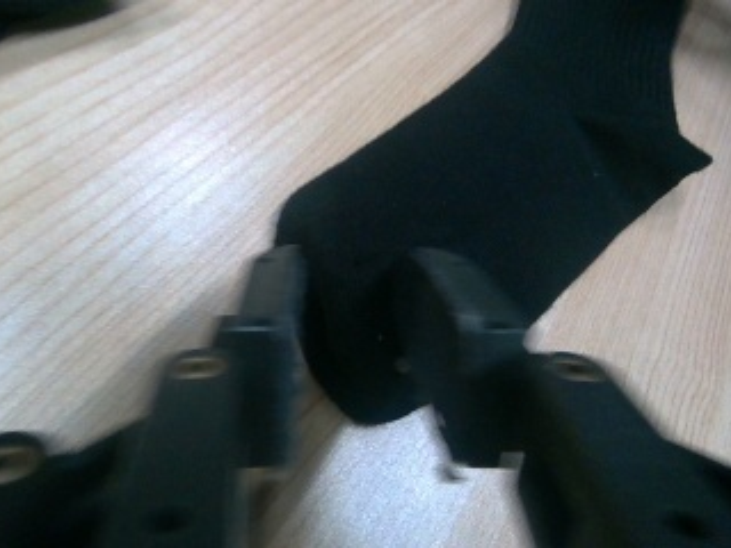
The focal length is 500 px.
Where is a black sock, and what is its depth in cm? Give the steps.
Pixel: (517, 172)
Edges: (427, 106), (573, 279)
Size in pixels = sqrt((573 - 427)**2 + (279 - 106)**2) = 226 px
True size ~ 7.5 cm
Depth = focal length * true size / size in pixels = 500 * 7.5 / 226 = 16.6 cm
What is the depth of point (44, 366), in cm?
10.2
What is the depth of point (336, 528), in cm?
10.4
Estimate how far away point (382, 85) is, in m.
0.172
